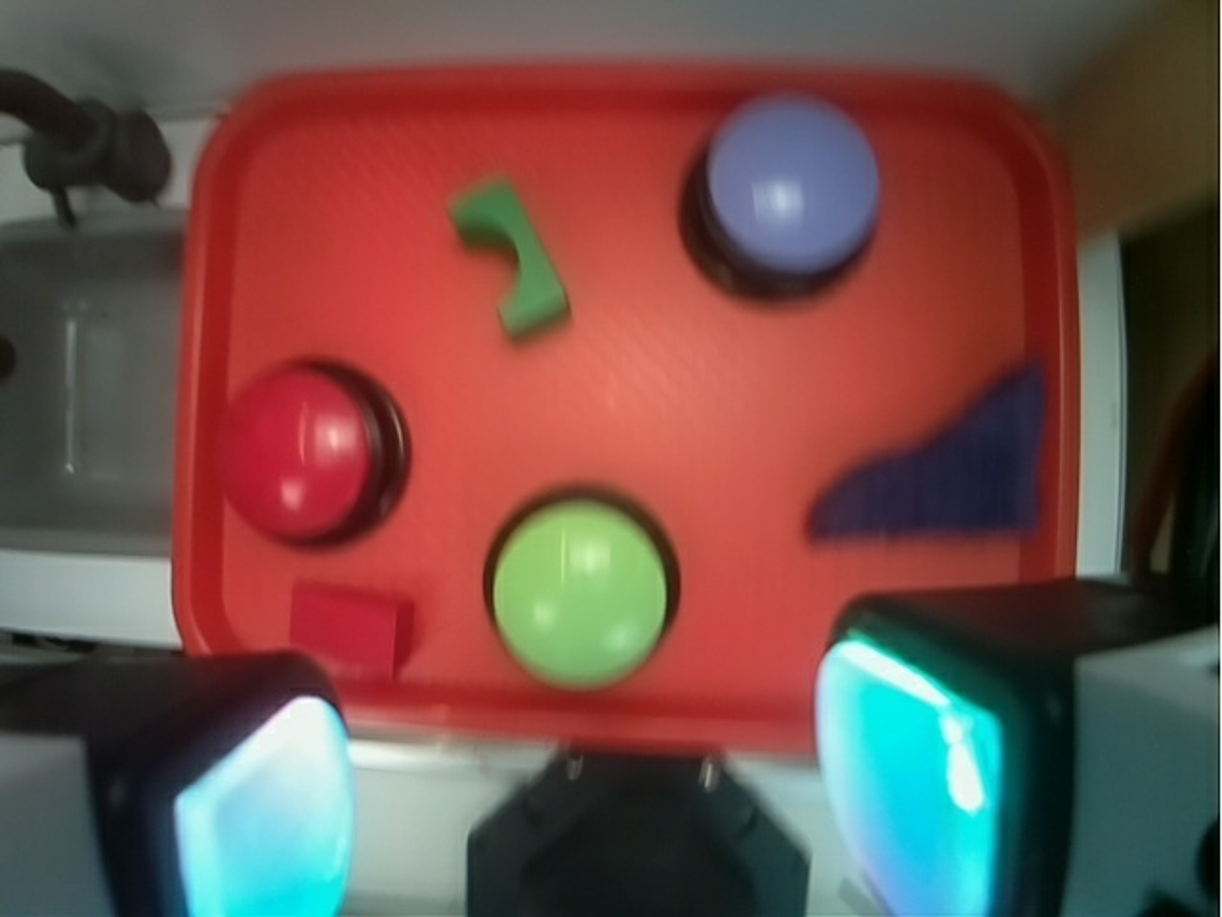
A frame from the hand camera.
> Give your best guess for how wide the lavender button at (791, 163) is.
The real-world width of the lavender button at (791, 163) is close to 0.071 m.
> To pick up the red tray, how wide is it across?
The physical width of the red tray comes out to 0.408 m.
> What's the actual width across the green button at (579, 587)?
For the green button at (579, 587), the width is 0.071 m.
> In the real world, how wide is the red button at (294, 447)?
For the red button at (294, 447), the width is 0.066 m.
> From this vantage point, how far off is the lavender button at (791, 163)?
Judging by eye, the lavender button at (791, 163) is 0.252 m from the camera.
